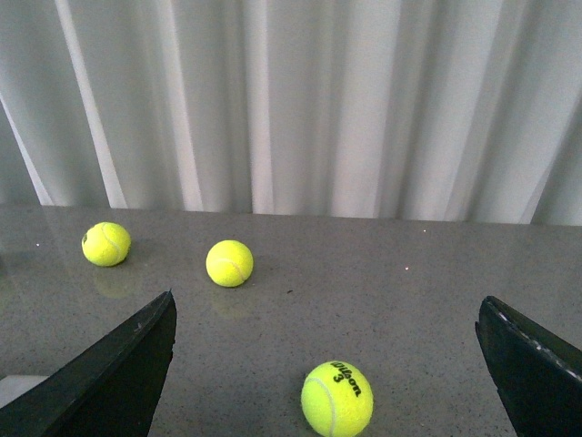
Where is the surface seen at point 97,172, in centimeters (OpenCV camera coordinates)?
(-39.2, -10.2, 72.8)

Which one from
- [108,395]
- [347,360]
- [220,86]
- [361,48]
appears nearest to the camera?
[108,395]

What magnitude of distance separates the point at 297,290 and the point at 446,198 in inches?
14.59

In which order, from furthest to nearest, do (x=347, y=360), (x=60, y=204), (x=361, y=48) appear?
(x=60, y=204)
(x=361, y=48)
(x=347, y=360)

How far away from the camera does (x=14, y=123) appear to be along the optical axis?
2.077 ft

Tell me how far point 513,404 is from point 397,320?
41.2 centimetres

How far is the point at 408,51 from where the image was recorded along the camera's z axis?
1.922 ft

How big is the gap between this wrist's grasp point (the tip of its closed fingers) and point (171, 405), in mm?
344

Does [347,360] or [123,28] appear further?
[123,28]

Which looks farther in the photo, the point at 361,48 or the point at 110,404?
the point at 361,48

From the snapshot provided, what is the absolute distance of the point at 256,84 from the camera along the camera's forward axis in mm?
603

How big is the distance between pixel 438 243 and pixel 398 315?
0.714 feet

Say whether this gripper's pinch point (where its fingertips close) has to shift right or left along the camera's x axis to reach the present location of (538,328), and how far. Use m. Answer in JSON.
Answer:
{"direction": "right", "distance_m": 0.050}

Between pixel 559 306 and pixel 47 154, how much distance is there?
35.33 inches

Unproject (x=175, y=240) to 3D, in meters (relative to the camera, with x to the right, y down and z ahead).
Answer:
(-0.205, 0.031, 0.637)

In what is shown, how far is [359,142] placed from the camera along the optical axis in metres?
0.66

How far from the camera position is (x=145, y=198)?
74.7 cm

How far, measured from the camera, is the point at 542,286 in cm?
54.9

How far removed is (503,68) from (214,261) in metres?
0.55

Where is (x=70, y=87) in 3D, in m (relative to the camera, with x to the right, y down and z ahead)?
(-0.390, -0.239, 0.634)

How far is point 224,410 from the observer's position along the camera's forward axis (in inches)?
14.50

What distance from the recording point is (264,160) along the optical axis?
67.6 cm

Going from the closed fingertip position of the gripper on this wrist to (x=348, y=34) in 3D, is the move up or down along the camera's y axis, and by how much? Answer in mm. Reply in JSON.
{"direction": "up", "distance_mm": 322}

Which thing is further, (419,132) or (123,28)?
(419,132)

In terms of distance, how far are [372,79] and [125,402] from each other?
61.2 centimetres

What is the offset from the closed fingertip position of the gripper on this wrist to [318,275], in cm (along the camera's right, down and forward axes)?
(3.4, 5.8, 45.9)

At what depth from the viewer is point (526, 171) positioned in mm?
665
